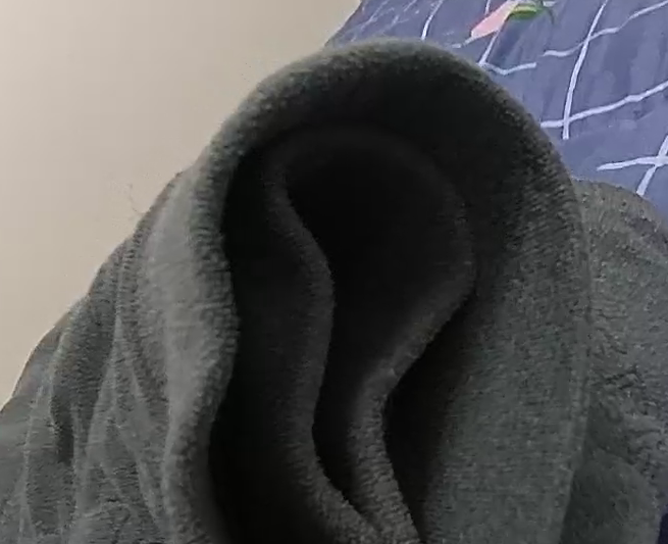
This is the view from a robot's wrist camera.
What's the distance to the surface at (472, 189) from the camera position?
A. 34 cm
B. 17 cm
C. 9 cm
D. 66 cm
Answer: C
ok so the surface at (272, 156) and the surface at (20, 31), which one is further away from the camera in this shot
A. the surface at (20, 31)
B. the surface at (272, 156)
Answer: A
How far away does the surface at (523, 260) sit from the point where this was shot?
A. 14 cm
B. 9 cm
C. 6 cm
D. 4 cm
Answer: B
